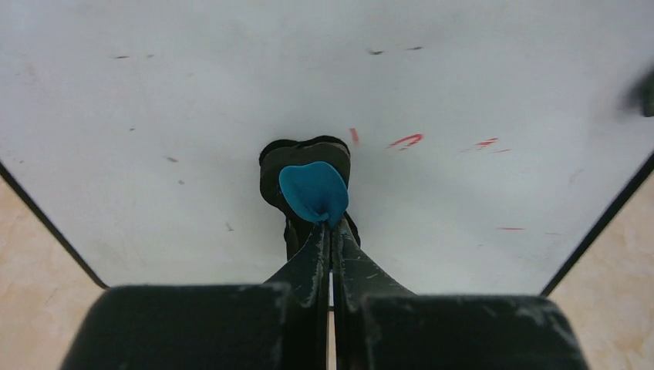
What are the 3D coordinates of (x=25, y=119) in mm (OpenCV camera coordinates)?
(-107, -23, 114)

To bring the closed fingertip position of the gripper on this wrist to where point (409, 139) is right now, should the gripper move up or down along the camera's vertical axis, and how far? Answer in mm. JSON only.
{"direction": "up", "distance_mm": 38}

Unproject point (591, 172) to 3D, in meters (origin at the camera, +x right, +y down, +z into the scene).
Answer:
(0.129, -0.006, 0.163)

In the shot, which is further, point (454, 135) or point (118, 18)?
point (454, 135)

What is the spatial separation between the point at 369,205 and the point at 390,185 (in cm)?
1.4

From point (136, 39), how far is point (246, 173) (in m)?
0.060

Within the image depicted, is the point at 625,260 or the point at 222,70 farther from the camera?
the point at 625,260

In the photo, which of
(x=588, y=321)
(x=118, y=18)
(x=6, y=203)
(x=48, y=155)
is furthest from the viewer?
(x=6, y=203)

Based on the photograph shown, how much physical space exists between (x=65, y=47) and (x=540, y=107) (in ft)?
0.579

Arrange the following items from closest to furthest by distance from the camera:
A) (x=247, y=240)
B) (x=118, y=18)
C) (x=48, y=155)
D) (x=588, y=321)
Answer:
1. (x=118, y=18)
2. (x=48, y=155)
3. (x=247, y=240)
4. (x=588, y=321)

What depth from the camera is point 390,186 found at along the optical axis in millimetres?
151

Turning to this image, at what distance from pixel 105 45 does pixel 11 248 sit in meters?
0.271

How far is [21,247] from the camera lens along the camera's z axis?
0.271 metres

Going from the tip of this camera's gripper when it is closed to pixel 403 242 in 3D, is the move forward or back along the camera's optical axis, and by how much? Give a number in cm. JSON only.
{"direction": "forward", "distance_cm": 2.3}

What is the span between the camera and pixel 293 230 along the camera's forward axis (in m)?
0.139

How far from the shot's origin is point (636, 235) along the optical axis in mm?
268

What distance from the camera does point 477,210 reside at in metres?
0.167

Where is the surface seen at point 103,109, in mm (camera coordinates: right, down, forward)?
(-80, -27, 116)

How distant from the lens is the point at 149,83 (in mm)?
113

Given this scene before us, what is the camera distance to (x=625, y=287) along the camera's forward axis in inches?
9.96

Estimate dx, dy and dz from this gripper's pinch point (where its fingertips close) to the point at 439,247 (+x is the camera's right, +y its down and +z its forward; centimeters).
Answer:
(5.7, 1.4, 2.8)

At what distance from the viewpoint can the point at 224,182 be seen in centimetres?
13.9

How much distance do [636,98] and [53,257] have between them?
0.390 meters

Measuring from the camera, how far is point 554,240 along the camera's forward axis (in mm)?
188

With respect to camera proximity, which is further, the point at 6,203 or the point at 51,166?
the point at 6,203

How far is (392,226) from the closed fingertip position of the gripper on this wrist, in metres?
0.033
